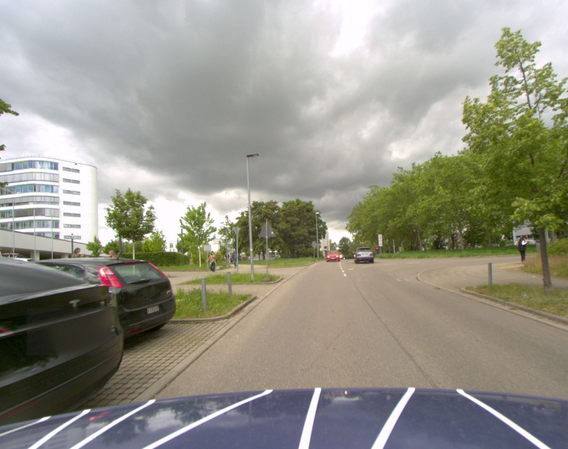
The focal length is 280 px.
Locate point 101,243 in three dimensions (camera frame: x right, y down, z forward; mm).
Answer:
(-32797, 3661, 55513)

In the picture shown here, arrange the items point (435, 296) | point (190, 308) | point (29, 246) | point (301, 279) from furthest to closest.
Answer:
point (29, 246), point (301, 279), point (435, 296), point (190, 308)

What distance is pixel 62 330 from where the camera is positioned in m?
2.40

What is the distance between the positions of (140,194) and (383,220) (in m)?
38.5

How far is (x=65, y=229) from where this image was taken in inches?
3433

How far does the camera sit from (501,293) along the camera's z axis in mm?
7695

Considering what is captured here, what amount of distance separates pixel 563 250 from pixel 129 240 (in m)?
21.6

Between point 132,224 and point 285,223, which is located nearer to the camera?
point 132,224

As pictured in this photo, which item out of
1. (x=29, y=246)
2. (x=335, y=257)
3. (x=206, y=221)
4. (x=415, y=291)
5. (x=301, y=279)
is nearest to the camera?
(x=415, y=291)

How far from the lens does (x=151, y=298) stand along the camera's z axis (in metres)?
4.94

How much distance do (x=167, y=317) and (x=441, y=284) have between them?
10579mm

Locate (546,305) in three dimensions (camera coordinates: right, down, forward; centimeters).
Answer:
(626, 190, 568)

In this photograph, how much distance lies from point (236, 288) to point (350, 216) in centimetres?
5498

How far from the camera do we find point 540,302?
19.6ft

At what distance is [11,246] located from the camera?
1710 inches

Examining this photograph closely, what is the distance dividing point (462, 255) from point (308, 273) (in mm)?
19672

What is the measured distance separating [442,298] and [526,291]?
2475mm

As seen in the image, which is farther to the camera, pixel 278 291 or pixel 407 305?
pixel 278 291

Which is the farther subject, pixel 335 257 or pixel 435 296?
pixel 335 257

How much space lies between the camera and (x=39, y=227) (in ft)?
278

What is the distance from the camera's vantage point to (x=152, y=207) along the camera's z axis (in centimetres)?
1845

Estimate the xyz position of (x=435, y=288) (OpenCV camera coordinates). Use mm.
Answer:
(6231, 2574, 10385)

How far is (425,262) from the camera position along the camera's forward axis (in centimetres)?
2717
